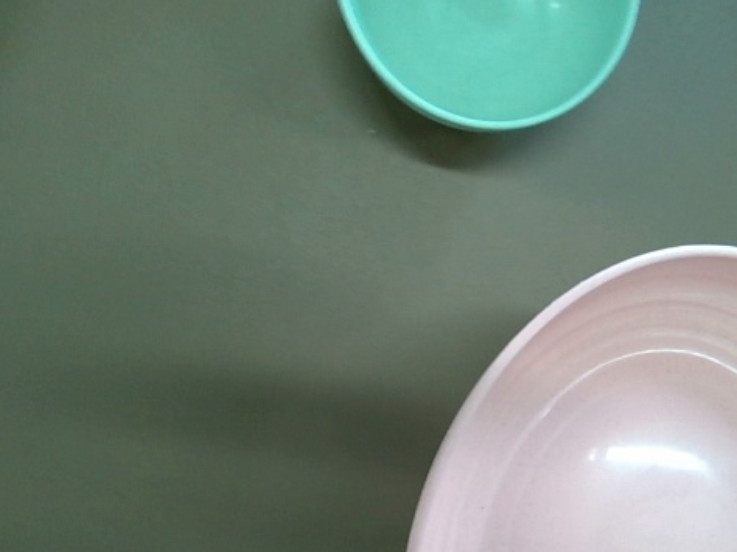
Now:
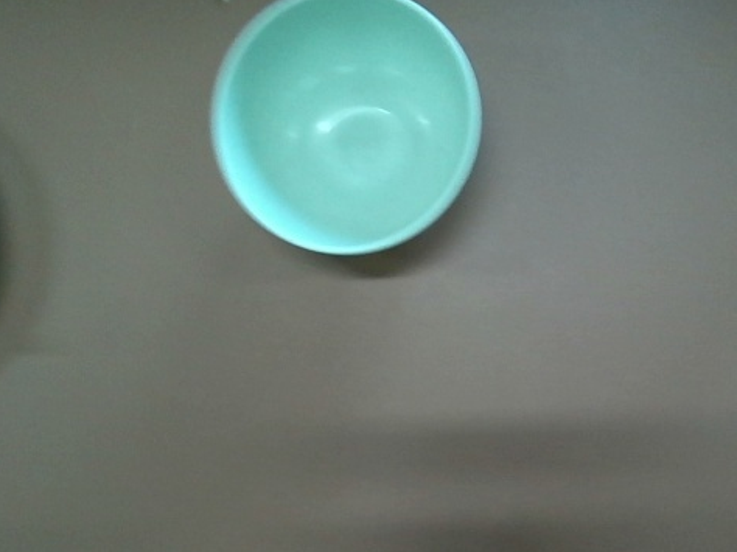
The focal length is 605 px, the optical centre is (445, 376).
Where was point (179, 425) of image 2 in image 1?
[162, 274]
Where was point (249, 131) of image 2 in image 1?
out of view
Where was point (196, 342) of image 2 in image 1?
[208, 180]
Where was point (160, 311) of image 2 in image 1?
[170, 129]
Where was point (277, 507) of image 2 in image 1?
[264, 397]
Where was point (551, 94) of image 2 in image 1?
[669, 30]
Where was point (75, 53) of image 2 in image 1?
out of view
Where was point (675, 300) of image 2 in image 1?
hidden
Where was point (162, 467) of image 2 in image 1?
[128, 320]
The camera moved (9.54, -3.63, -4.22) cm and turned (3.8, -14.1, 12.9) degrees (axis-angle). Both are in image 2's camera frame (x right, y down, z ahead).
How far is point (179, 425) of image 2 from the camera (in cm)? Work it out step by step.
Same point in image 1: (162, 274)
Lens distortion: small
Without the rotation = (162, 274) rotated by (-3.8, 14.1, -12.9) degrees = (318, 365)
Disparity in x = 318 - 179 = 139 px
Pixels from centre = 318 - 445 = -127 px
Depth = (focal length × move right - pixels from centre × move ahead) / disparity = (605 × 9.54 - (-127) × (-4.22)) / 139 = (5771.7 - 535.94) / 139 = 5235.76 / 139 = 37.7 cm
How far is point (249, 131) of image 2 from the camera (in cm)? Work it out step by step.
Same point in image 1: out of view, so can't triangulate
Depth by eye ≈ 32.8 cm
